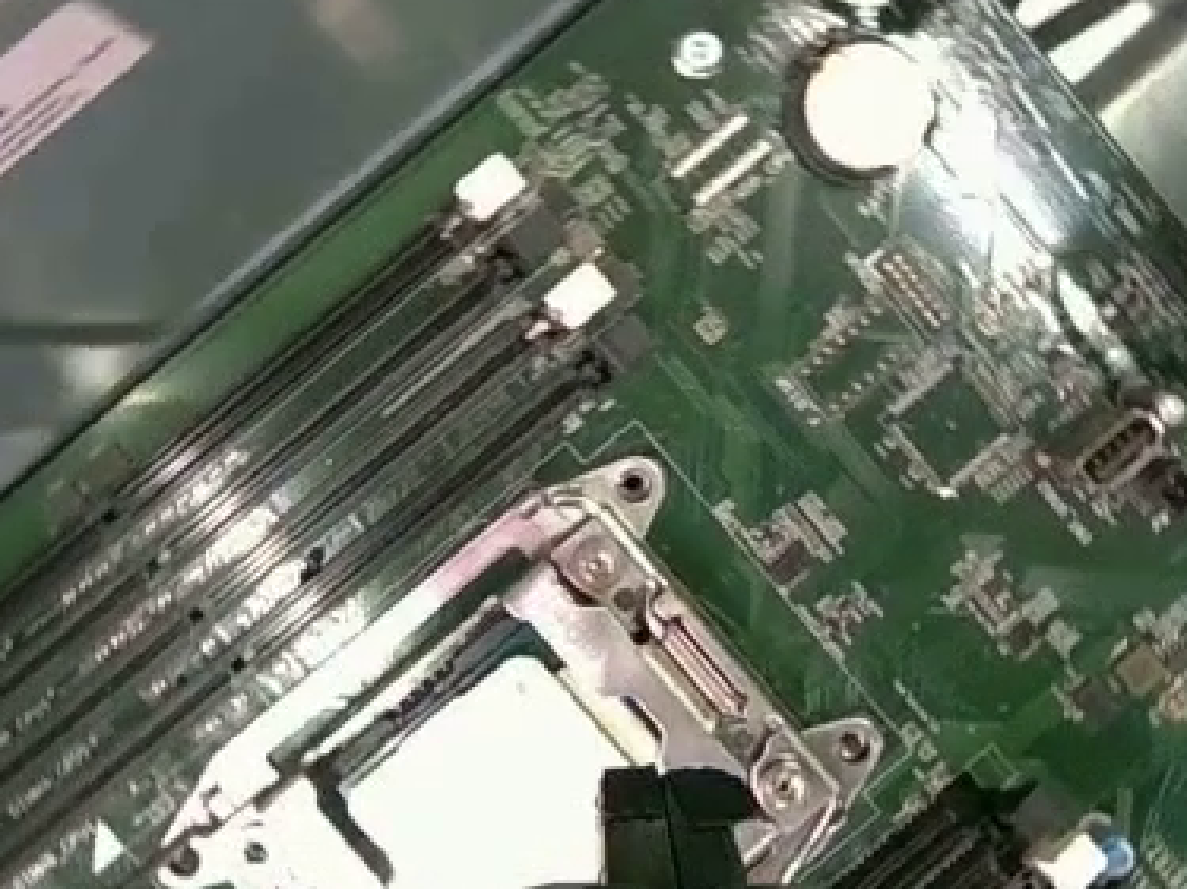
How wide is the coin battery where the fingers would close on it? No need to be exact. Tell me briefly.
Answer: 23 millimetres or so.
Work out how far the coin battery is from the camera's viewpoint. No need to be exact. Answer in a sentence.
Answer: It's roughly 196 millimetres from the lens.
